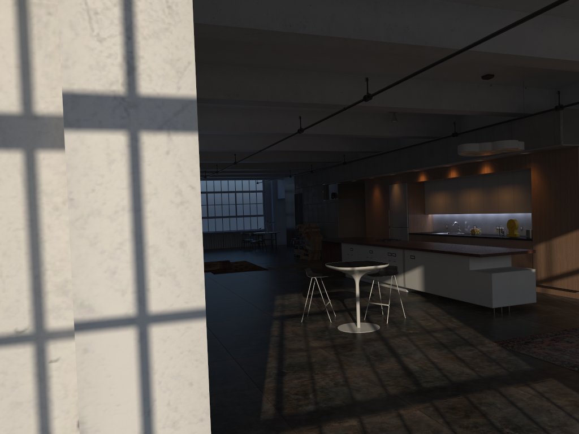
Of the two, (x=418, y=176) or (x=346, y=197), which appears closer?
(x=418, y=176)

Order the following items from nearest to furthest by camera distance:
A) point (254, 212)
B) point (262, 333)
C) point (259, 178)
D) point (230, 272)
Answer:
point (262, 333), point (230, 272), point (259, 178), point (254, 212)

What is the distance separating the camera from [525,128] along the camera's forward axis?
9236 millimetres

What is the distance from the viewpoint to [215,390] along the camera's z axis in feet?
16.3

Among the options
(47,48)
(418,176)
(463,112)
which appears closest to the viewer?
(47,48)

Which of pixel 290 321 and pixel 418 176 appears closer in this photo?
pixel 290 321

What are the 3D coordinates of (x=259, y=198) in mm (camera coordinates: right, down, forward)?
(-2784, -1630, 27310)

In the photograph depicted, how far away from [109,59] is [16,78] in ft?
1.02

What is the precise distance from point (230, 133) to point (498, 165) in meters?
5.72

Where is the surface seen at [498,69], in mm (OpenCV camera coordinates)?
(3083, -2612, 8234)

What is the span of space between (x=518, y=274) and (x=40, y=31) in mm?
7853

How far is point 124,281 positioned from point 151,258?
0.11m

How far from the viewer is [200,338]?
1.68 meters

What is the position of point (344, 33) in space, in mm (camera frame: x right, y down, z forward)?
(331, -1946, 5012)

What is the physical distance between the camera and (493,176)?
11518 millimetres

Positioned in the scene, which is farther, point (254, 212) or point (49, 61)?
point (254, 212)

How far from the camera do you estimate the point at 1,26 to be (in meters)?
1.58

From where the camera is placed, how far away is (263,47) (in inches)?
265

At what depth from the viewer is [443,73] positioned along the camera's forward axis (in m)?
8.40

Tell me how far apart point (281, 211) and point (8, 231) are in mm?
25667

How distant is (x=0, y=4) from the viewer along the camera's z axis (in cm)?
157

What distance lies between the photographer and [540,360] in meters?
5.52

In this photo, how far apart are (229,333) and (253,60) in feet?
13.1
